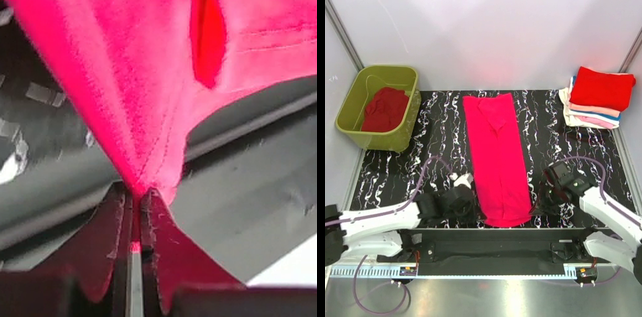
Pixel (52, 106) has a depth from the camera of 19.5 cm.
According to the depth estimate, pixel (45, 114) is 19.4 cm from the camera.
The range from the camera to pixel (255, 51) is 21.7 cm.
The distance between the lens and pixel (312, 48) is 22.7 cm.
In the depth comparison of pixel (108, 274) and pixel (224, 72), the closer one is pixel (108, 274).
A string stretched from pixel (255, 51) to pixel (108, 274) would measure 15.9 cm.
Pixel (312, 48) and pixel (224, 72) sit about 4.9 cm from each other.
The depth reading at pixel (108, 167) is 22.9 cm.
